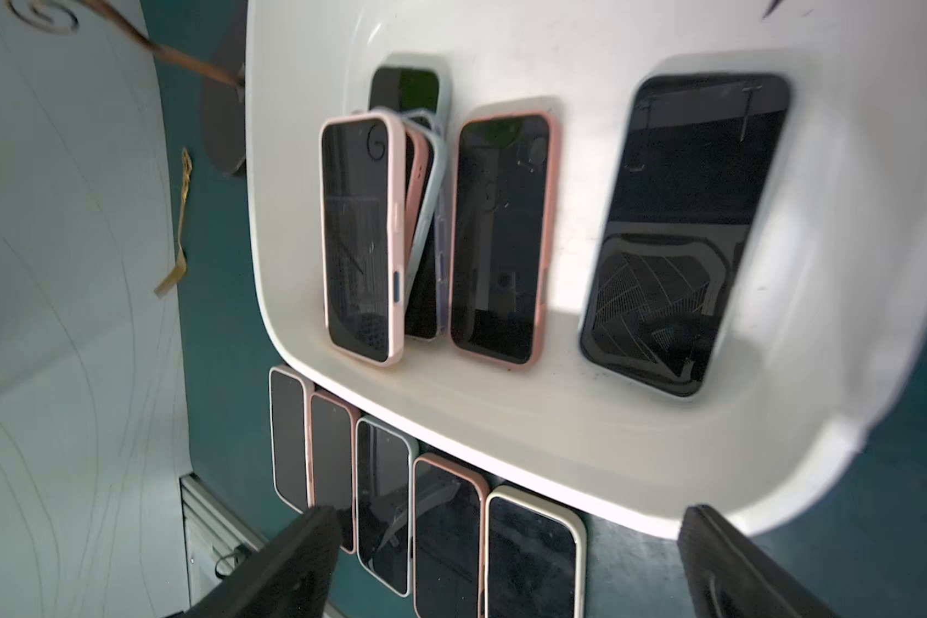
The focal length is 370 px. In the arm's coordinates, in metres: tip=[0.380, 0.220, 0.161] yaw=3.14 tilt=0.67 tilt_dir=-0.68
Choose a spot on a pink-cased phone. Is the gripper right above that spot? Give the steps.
Pink-cased phone: pixel (501, 236)
Going straight down, the gripper lands at: (628, 404)
Error right in the picture ≈ -0.083 m
Error up in the picture ≈ 0.095 m
Picture right, in the arm's axes = (cos(yaw), sin(yaw)) = (cos(3.14), sin(3.14)) = (-1.000, 0.002)
Picture up, in the arm's axes = (-sin(yaw), cos(yaw)) = (-0.002, -1.000)
Move = error right × picture right + error up × picture up = -0.083 × (-1.000, 0.002) + 0.095 × (-0.002, -1.000) = (0.083, -0.095) m
Target = tip + move = (0.380, 0.220) + (0.083, -0.095) = (0.463, 0.125) m
Distance to move = √(0.083² + (-0.095)²) = 0.126 m
Lined up (within 0.02 m)? 0.126 ≥ 0.02, so no
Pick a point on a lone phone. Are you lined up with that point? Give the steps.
Lone phone: pixel (686, 233)
Going straight down, the gripper lands at: (628, 404)
Error right in the picture ≈ 0.027 m
Error up in the picture ≈ 0.088 m
Picture right, in the arm's axes = (cos(yaw), sin(yaw)) = (cos(3.14), sin(3.14)) = (-1.000, 0.002)
Picture up, in the arm's axes = (-sin(yaw), cos(yaw)) = (-0.002, -1.000)
Move = error right × picture right + error up × picture up = 0.027 × (-1.000, 0.002) + 0.088 × (-0.002, -1.000) = (-0.027, -0.088) m
Target = tip + move = (0.380, 0.220) + (-0.027, -0.088) = (0.353, 0.132) m
Distance to move = √((-0.027)² + (-0.088)²) = 0.092 m
Lined up (within 0.02 m)? 0.092 ≥ 0.02, so no
